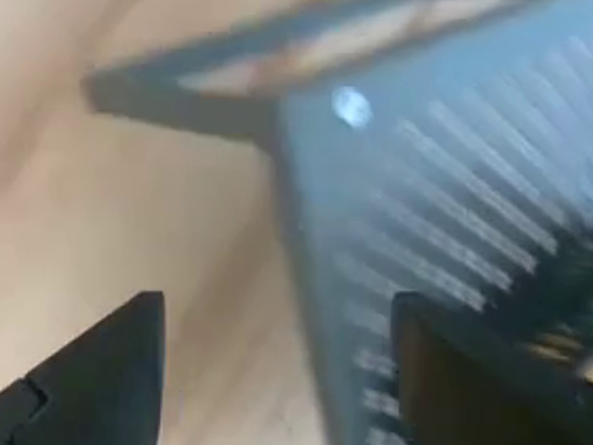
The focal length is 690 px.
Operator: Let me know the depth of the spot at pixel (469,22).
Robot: about 21.7 cm
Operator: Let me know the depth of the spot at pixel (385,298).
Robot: about 21.4 cm
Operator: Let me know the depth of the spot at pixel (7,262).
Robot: about 27.1 cm
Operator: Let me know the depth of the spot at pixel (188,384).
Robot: about 34.2 cm
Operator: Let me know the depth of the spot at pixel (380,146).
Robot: about 19.9 cm
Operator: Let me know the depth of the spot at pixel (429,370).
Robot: about 9.3 cm
